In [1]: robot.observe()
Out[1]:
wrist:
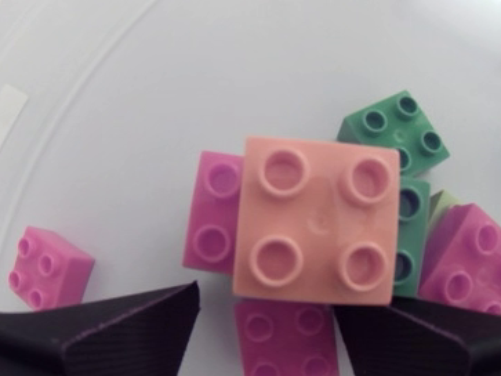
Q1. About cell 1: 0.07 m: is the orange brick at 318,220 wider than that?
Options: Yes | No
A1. No

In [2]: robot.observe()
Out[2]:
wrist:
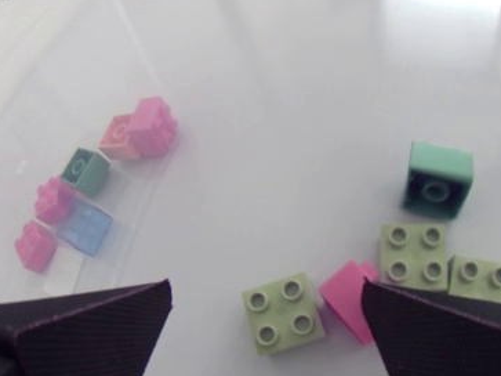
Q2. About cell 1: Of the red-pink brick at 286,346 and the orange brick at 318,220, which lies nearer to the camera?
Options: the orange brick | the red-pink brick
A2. the orange brick

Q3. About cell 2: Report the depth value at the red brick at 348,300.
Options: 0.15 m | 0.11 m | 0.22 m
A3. 0.11 m

